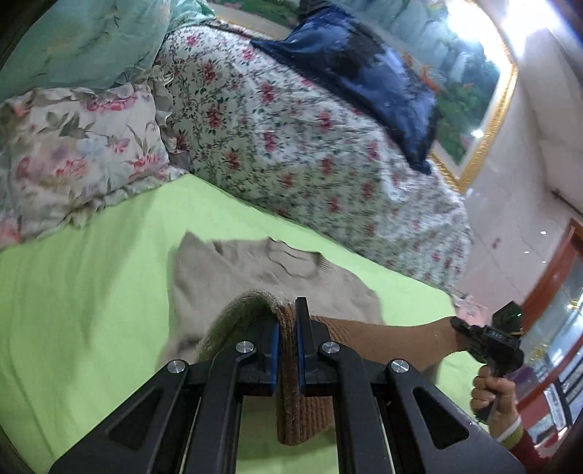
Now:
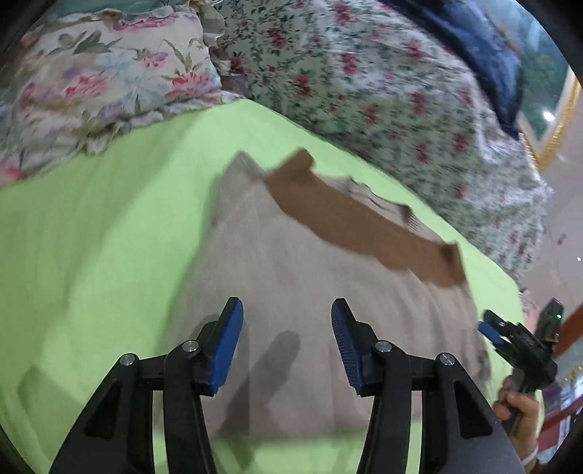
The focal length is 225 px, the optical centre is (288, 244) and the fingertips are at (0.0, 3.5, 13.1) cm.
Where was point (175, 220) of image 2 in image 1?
[150, 281]
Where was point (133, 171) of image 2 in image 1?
[114, 244]
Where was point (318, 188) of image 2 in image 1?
[245, 250]
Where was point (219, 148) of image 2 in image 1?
[172, 223]
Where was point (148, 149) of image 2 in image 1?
[121, 225]
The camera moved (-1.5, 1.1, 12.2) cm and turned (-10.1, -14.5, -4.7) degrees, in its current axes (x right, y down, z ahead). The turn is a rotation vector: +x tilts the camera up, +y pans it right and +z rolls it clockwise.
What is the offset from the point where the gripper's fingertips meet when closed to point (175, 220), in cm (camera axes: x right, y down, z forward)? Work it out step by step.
In image 1: (150, 281)
Lens distortion: too large to triangulate
Depth by eye ≈ 18.8 cm
Right of the camera ≈ -10.4 cm
Down from the camera ≈ -2.2 cm
From the fingertips = (right, down, depth) - fingertips = (-10.4, -2.2, 18.8) - (0.0, 3.5, 13.1) = (-10.4, -5.7, 5.7) cm
Between the fingers? no
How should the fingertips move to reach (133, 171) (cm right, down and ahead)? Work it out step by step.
In image 1: (114, 244)
Lens distortion: too large to triangulate
Depth by eye ≈ 19.5 cm
Right of the camera ≈ -17.1 cm
Down from the camera ≈ -8.0 cm
From the fingertips = (right, down, depth) - fingertips = (-17.1, -8.0, 19.5) - (0.0, 3.5, 13.1) = (-17.1, -11.5, 6.4) cm
Between the fingers? no
